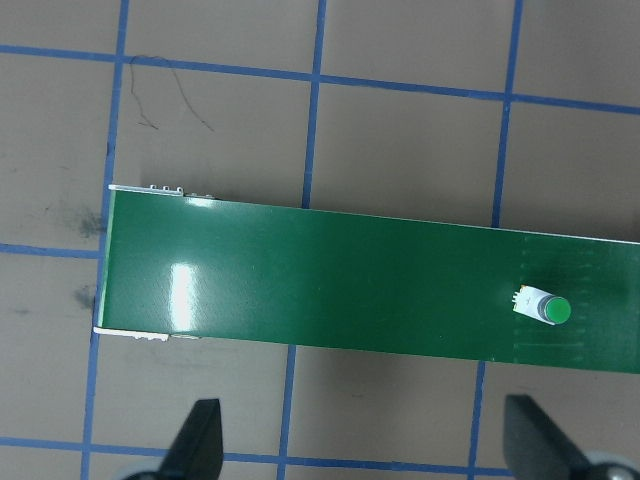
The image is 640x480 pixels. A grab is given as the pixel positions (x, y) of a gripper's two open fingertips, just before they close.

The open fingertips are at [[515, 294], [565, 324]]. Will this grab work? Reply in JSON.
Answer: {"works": true}

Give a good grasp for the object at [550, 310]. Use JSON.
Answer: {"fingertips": [[534, 328], [547, 283]]}

